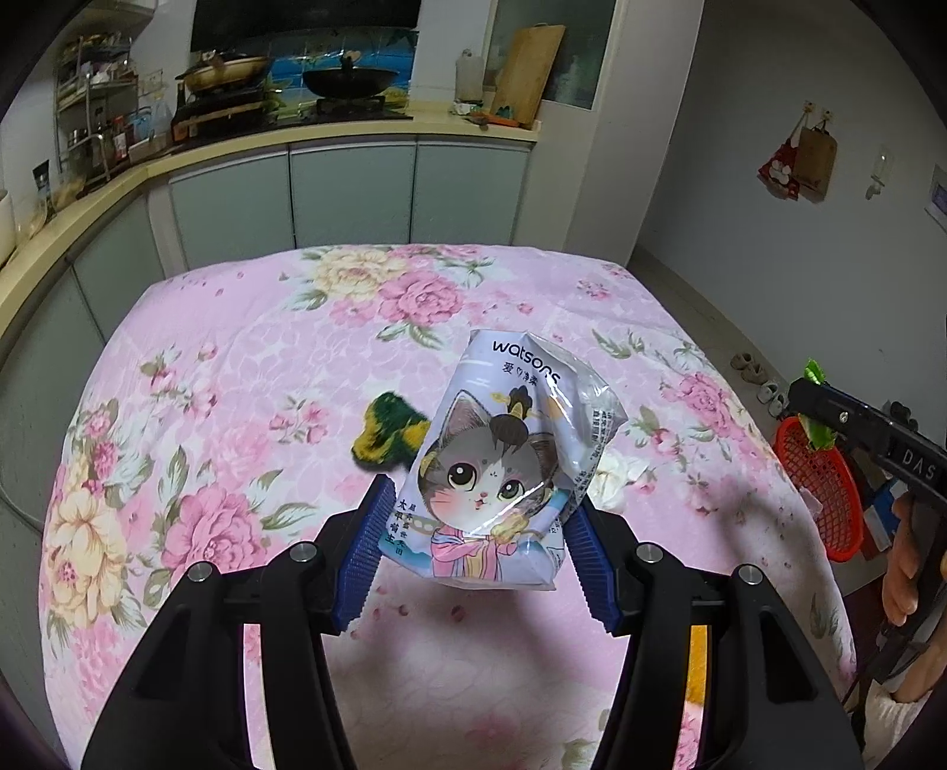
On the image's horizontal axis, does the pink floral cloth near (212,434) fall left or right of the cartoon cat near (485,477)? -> Left.
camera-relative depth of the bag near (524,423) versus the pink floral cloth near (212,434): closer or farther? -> Closer.
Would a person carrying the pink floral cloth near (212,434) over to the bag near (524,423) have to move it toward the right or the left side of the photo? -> Right.
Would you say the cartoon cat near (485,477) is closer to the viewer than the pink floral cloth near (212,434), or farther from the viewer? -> Closer.
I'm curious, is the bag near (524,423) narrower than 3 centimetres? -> No.
